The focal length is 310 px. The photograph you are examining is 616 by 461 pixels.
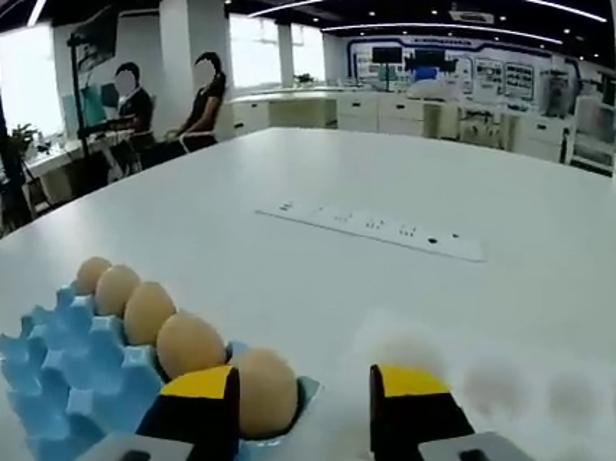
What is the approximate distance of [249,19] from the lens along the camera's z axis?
487.0cm

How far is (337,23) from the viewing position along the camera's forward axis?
575.0 centimetres

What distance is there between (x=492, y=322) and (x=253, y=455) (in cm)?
20.0

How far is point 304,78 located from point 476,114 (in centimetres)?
346.4

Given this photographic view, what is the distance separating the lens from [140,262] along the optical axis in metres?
0.315

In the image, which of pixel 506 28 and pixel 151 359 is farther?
pixel 506 28

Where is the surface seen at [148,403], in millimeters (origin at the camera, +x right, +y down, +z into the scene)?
(-90, 98, 135)

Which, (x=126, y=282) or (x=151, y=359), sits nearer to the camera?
(x=151, y=359)

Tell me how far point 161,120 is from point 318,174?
14.992ft

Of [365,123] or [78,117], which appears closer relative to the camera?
[78,117]

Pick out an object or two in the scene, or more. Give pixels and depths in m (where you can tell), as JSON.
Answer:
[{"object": "blue egg tray", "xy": [68, 373], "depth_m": 0.133}, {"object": "white tray", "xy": [589, 424]}]

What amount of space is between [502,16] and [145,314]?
705.2 cm

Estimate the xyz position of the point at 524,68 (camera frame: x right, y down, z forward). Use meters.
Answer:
(4.563, -3.377, 4.535)

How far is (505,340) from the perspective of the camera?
0.187 meters

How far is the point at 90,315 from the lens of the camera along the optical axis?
187 millimetres

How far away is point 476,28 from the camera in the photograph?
4620 mm

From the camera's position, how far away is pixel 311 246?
332mm

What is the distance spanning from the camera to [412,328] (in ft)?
0.568
